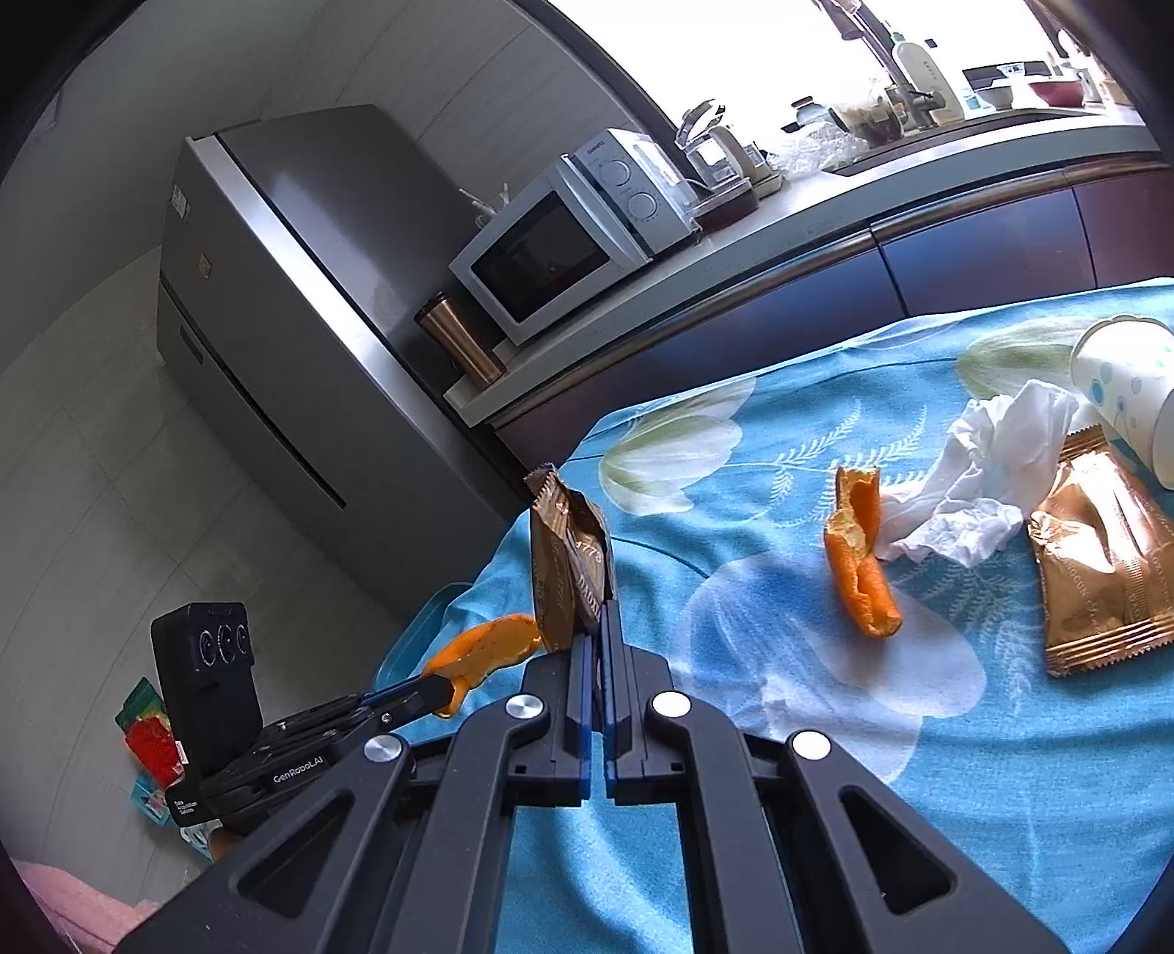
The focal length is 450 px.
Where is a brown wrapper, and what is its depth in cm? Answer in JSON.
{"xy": [569, 531], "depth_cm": 12.7}
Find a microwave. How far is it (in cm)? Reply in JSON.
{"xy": [609, 207], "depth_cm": 63.2}
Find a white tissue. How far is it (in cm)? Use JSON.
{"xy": [972, 485], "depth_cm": 13.2}
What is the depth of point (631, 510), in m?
0.33
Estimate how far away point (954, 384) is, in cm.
19.0
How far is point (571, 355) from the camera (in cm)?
66.1
